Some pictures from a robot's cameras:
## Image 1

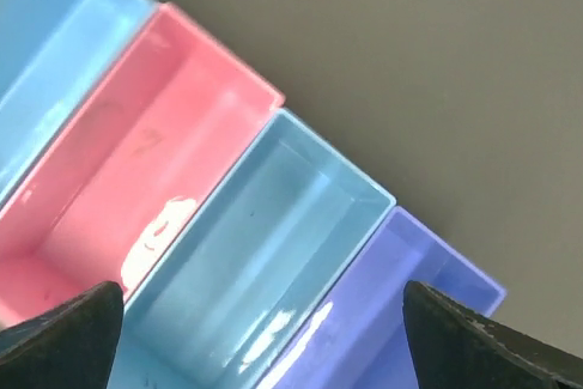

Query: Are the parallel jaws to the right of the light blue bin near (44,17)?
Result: Yes
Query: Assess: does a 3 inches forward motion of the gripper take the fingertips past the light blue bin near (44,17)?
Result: No
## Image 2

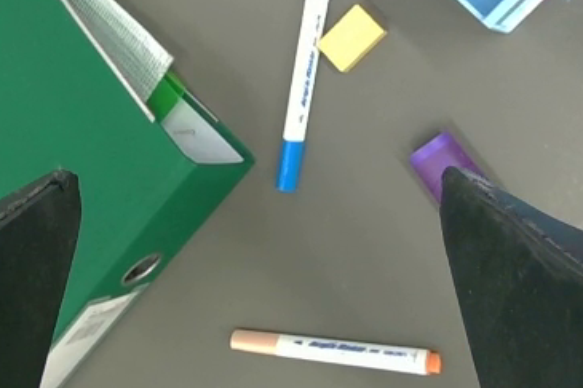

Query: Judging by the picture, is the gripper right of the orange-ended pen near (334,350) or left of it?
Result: Left
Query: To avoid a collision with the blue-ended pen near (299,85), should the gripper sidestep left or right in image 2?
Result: Left
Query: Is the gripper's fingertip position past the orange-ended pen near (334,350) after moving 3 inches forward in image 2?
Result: Yes
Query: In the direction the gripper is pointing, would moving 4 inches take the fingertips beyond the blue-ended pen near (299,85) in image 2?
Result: No
